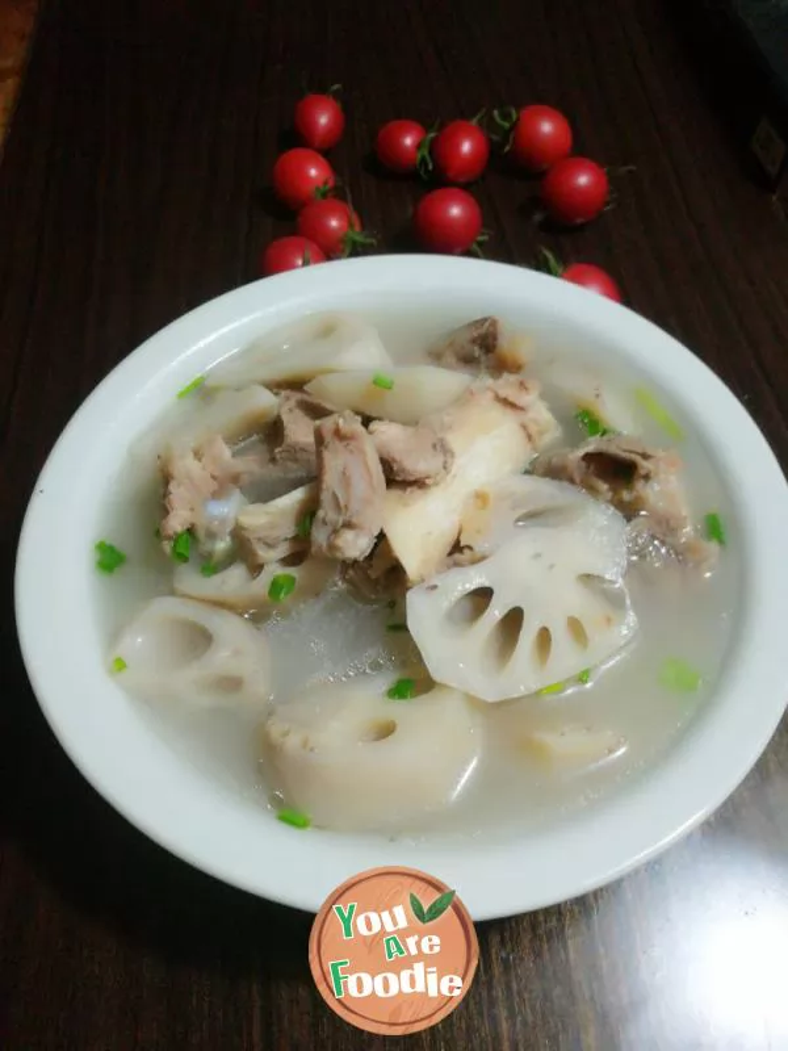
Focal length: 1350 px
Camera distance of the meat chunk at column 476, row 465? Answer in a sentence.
From the lens, the meat chunk at column 476, row 465 is about 372mm away.
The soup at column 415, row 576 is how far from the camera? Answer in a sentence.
From the lens, the soup at column 415, row 576 is about 349mm away.
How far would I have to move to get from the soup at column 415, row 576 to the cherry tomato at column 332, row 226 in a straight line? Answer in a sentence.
The direct distance between the soup at column 415, row 576 and the cherry tomato at column 332, row 226 works out to 199mm.
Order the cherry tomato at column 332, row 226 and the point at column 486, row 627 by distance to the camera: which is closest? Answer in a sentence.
The nearer to the camera, of the cherry tomato at column 332, row 226 and the point at column 486, row 627, is the point at column 486, row 627.
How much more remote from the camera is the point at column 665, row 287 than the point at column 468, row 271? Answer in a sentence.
With the point at column 468, row 271 set to zero depth, the point at column 665, row 287 sits at 91mm.
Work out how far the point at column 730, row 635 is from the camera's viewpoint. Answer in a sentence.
The z-distance from the camera to the point at column 730, row 635 is 354mm.
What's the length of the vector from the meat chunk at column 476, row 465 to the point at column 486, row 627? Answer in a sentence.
distance from the meat chunk at column 476, row 465 to the point at column 486, row 627 is roughly 49mm
